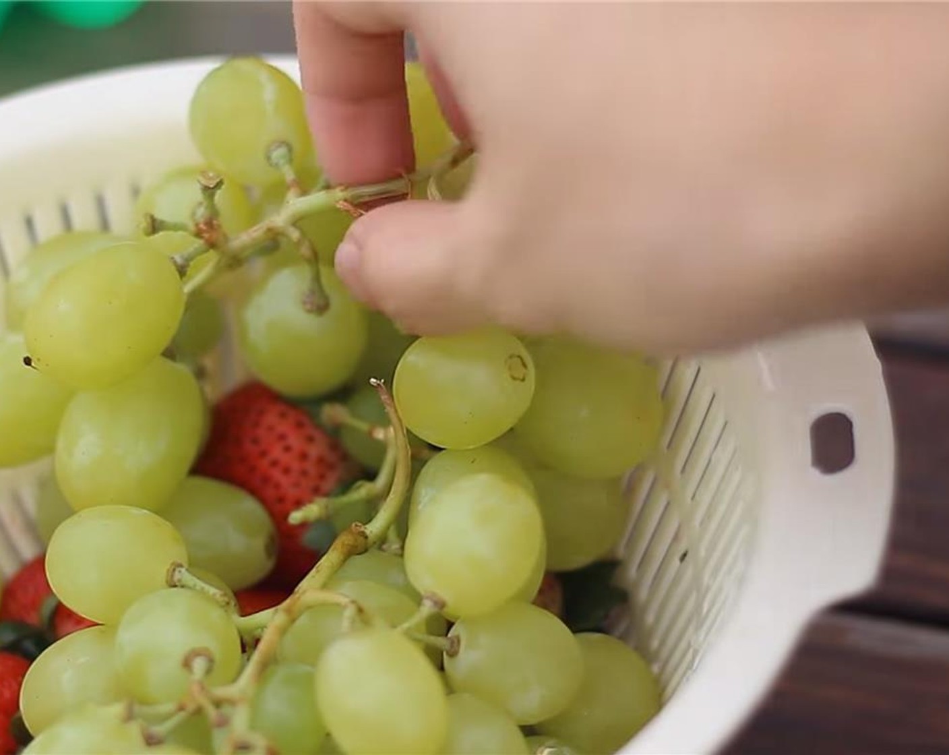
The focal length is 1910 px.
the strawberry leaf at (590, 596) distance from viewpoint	34.6cm
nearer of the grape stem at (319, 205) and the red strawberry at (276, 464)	the grape stem
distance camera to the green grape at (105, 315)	28.6cm
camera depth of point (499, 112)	22.9cm
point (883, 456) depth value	28.2cm
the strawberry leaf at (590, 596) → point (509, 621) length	6.5cm
